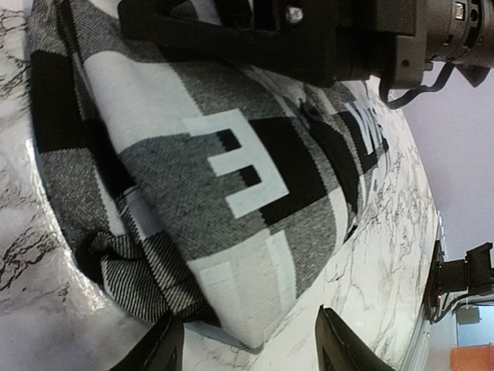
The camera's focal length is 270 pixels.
The up/down offset of the cloth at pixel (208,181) from the tool axis, in the end effector's frame, is 2 inches up.
The cloth lies to the gripper's left.
